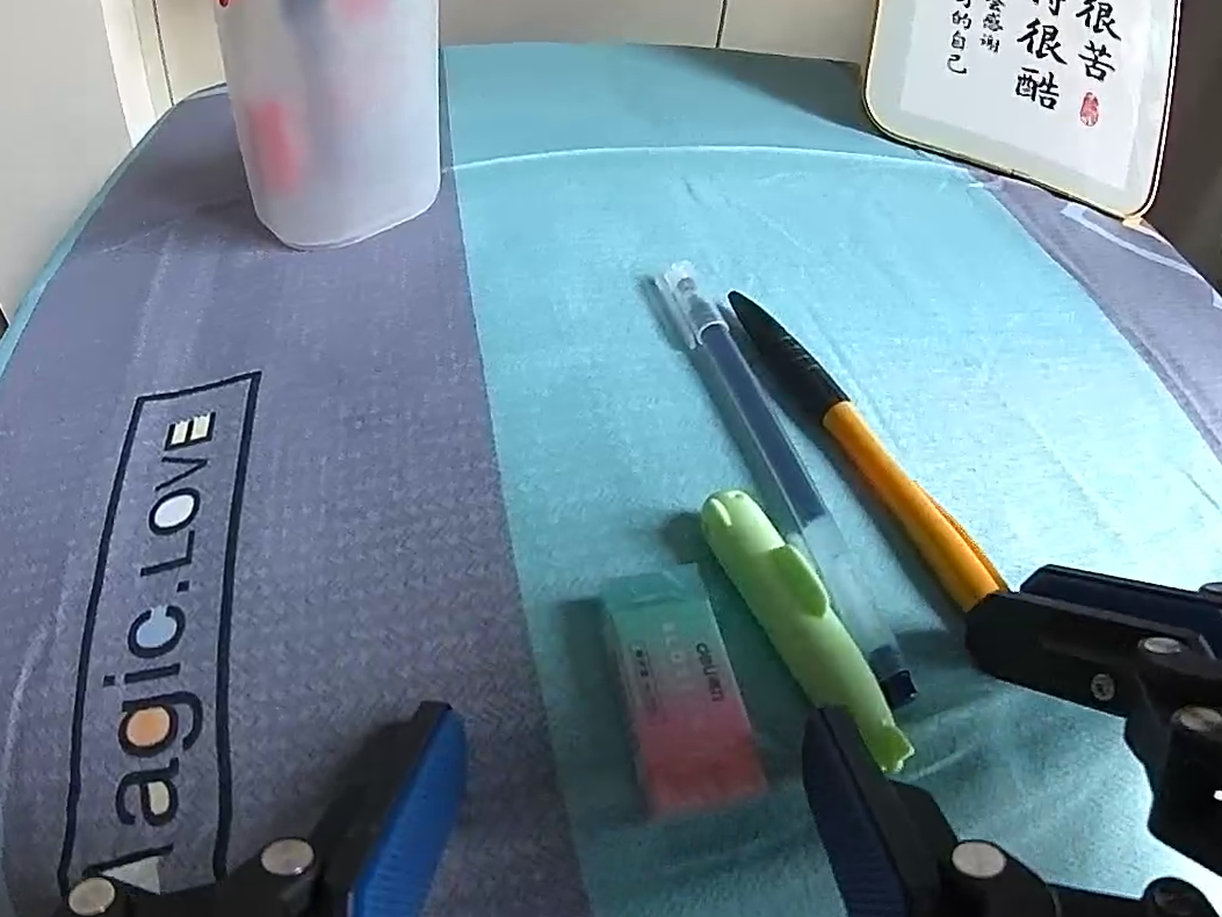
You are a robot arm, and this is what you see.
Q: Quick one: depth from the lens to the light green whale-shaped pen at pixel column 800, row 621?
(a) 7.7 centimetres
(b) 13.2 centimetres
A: b
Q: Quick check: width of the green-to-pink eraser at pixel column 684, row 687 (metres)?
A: 0.020 metres
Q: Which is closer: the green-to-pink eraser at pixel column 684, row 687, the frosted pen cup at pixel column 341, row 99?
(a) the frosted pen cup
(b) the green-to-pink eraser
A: b
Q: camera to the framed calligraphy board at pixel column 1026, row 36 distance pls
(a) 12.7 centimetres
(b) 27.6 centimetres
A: b
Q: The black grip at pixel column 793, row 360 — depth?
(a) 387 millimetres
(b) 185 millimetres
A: b
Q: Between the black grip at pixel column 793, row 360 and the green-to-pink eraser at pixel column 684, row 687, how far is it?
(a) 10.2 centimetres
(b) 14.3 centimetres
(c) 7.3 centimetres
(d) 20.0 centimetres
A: a
